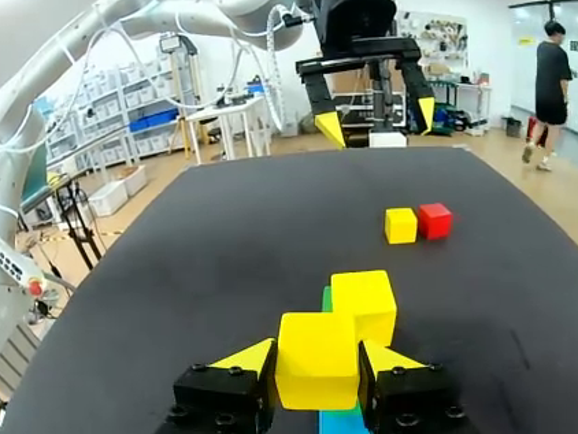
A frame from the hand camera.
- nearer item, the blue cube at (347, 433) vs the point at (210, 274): The blue cube at (347, 433).
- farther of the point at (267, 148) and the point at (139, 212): The point at (267, 148).
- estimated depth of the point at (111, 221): 245 cm.
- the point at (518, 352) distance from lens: 15 cm.
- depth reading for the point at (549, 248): 25 cm.
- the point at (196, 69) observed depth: 381 cm.
